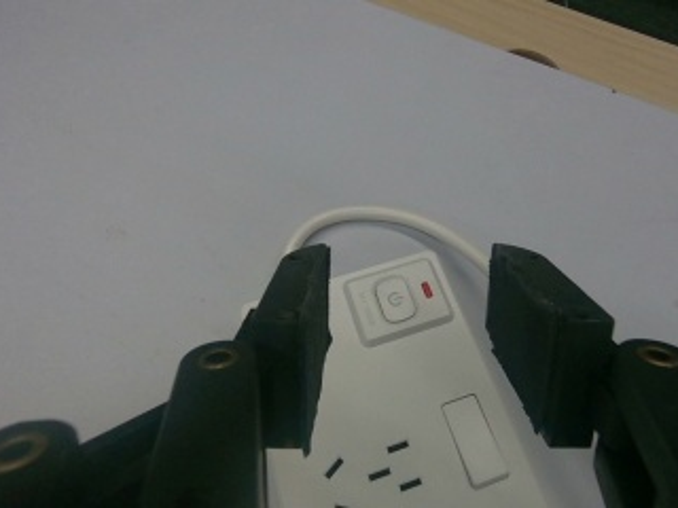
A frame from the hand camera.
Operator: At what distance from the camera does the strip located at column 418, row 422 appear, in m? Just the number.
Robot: 0.162
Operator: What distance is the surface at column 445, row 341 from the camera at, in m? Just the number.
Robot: 0.175
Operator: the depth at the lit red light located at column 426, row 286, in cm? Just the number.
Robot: 18.3
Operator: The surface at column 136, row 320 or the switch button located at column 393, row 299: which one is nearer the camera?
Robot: switch button located at column 393, row 299
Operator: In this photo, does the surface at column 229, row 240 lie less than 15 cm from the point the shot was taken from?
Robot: Nope.
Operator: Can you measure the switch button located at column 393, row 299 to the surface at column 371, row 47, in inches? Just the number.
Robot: 7.2
